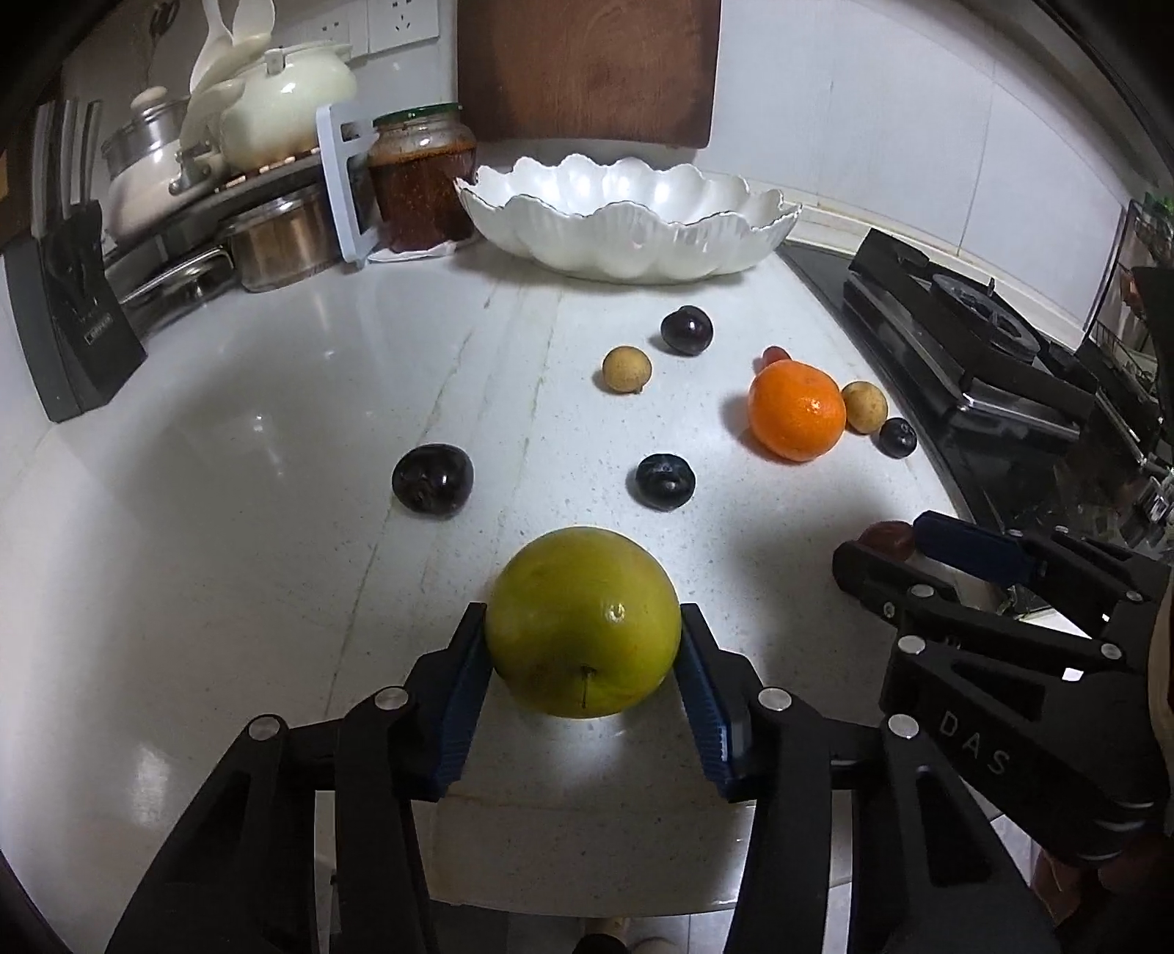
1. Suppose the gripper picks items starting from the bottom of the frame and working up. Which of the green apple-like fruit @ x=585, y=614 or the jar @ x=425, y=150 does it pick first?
The green apple-like fruit
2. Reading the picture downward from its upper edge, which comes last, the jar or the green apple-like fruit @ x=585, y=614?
The green apple-like fruit
